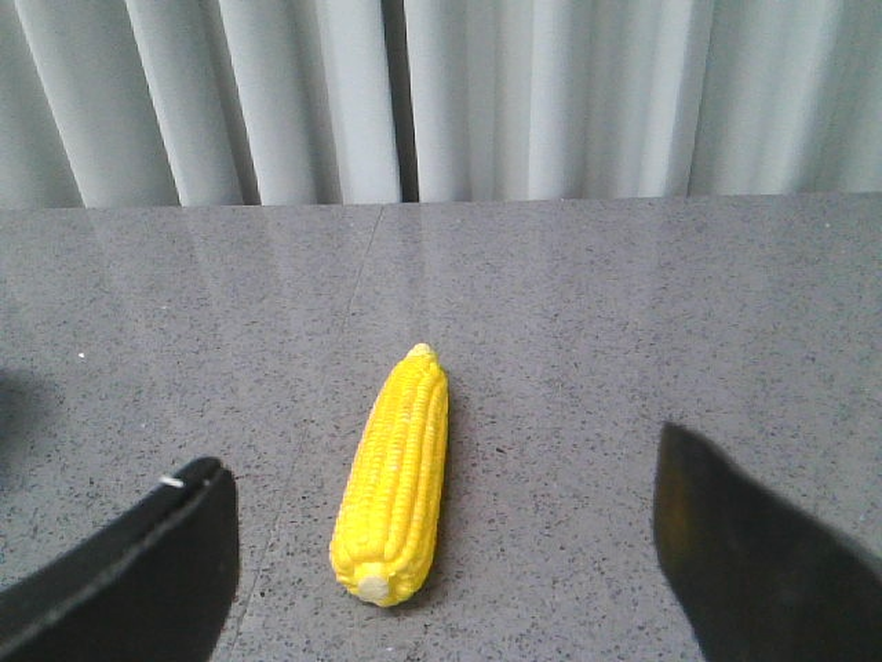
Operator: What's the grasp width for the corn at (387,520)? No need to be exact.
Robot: Approx. 5 centimetres.
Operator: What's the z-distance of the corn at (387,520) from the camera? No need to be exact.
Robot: Approx. 31 centimetres.
